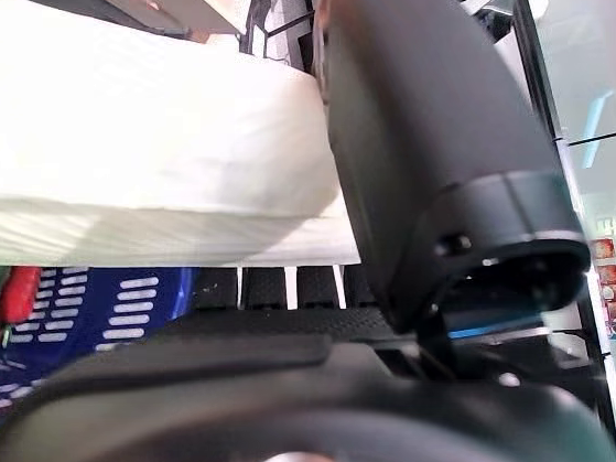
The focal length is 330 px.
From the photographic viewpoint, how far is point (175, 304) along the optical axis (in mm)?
348

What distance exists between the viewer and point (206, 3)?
0.260 m

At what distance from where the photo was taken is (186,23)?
0.299 metres

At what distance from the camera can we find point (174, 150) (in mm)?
93

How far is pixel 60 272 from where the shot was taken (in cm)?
41.0

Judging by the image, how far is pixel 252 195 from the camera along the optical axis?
97 mm

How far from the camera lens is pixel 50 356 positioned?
35.7 centimetres

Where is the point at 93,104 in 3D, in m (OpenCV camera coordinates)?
(-0.059, -0.035, 0.089)

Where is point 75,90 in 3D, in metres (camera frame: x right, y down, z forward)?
(-0.064, -0.038, 0.088)

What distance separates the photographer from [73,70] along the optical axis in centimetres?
8.8

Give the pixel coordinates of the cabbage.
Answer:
[118,167]
